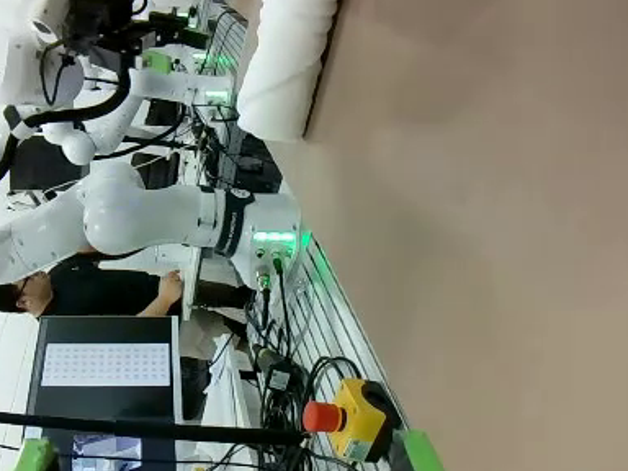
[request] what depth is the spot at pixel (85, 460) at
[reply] About 115.3 cm.
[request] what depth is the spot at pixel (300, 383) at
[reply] About 99.1 cm.
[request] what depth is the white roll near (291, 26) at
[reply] About 62.6 cm.
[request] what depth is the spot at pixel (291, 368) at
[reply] About 101.9 cm.
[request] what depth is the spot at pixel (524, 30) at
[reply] About 32.8 cm.
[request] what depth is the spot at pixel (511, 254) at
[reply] About 32.1 cm.
